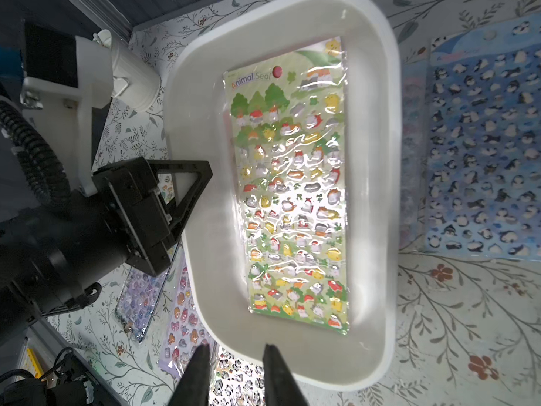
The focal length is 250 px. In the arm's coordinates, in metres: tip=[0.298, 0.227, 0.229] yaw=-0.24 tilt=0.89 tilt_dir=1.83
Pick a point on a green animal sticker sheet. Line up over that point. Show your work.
Green animal sticker sheet: at (285, 93)
Where the gripper would land: (240, 360)
Gap right in the image ≈ 0.003 m
Gap up in the image ≈ 0.162 m
Image right, in the arm's axes = (cos(yaw), sin(yaw)) = (cos(-0.24), sin(-0.24)) = (0.971, -0.238)
Image up, in the arm's axes = (-sin(yaw), cos(yaw)) = (0.238, 0.971)
Move = gap right × image right + gap up × image up = 0.003 × (0.971, -0.238) + 0.162 × (0.238, 0.971) = (0.041, 0.157) m
New position = tip + move = (0.298, 0.227) + (0.041, 0.157) = (0.339, 0.384) m
Distance to move = √(0.041² + 0.157²) = 0.162 m
Lined up to begin with (within 0.02 m)? 0.162 ≥ 0.02, so no
